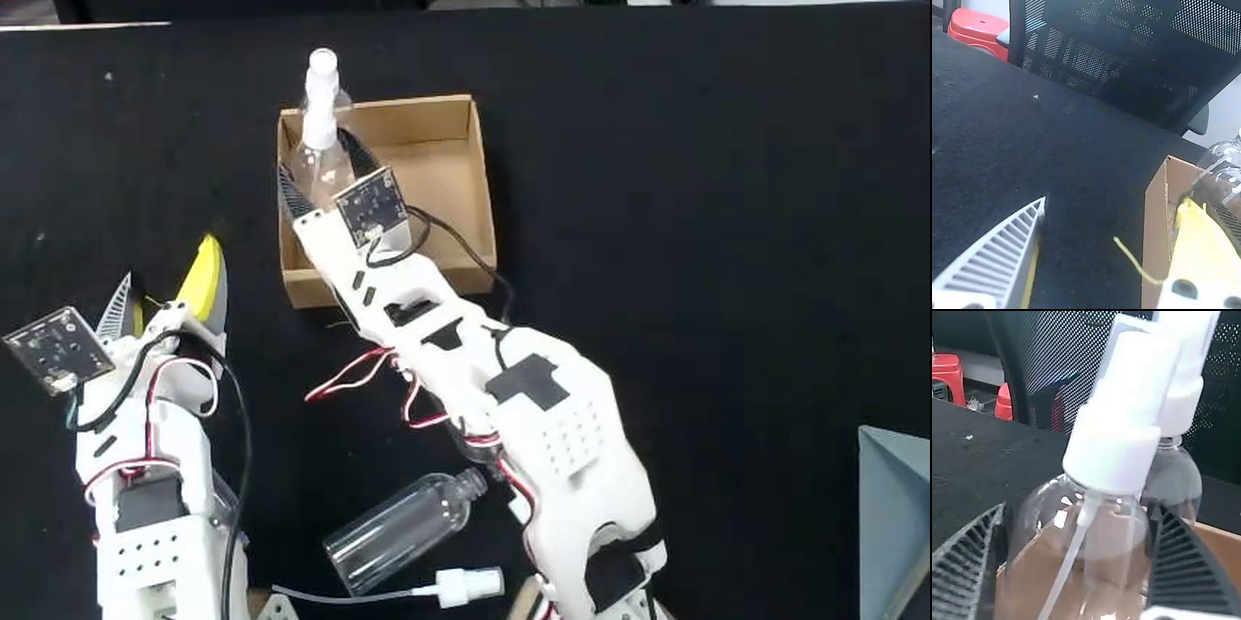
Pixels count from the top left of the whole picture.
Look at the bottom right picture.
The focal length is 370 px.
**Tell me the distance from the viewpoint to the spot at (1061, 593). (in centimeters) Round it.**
About 11 cm.

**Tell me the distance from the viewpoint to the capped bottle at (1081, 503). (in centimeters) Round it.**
About 11 cm.

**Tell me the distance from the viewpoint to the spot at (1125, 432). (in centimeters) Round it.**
About 10 cm.

